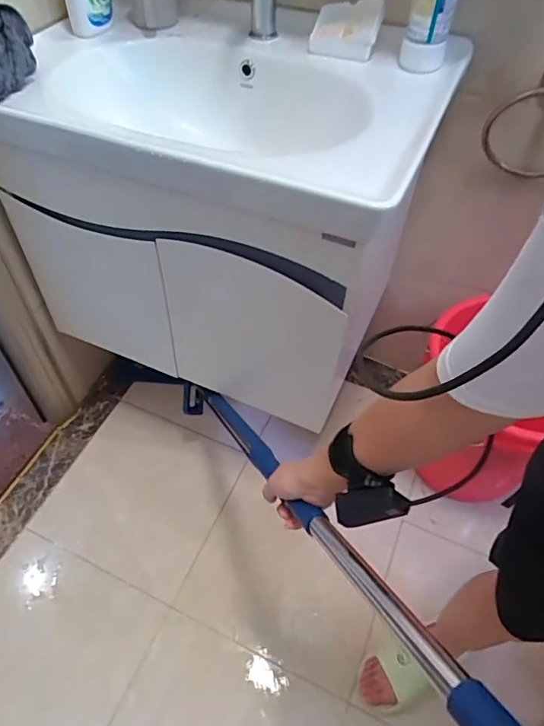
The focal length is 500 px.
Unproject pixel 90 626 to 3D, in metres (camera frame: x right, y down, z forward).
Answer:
(-0.383, 0.552, 1.014)

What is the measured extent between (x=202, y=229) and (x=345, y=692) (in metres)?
0.88

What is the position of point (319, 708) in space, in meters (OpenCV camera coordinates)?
(0.085, 0.642, 0.923)

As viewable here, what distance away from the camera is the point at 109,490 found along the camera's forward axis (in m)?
1.18

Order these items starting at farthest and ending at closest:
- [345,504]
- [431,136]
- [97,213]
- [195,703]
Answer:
[195,703] > [97,213] > [431,136] > [345,504]

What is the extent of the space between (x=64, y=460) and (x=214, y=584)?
503mm

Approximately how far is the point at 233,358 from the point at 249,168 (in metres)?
0.81

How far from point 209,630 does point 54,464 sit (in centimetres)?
55.6

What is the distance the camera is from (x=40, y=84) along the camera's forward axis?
0.79 metres

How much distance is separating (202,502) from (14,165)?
31.75 inches

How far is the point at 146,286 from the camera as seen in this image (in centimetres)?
107.6

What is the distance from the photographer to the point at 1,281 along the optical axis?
3.272 ft

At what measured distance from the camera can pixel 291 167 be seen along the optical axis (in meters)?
0.61

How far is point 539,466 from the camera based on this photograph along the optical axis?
2.081ft

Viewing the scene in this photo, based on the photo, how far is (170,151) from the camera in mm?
620

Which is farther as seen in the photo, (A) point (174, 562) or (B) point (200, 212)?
(A) point (174, 562)

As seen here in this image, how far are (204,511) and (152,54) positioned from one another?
3.130 feet

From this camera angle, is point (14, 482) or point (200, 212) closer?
point (200, 212)

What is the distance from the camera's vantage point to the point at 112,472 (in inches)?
47.50

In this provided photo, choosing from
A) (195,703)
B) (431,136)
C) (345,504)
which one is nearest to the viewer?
(345,504)

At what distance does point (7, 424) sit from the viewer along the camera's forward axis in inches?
50.16

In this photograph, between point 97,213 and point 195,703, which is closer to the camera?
point 97,213

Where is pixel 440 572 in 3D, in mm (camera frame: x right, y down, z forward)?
(354, 447, 1076)
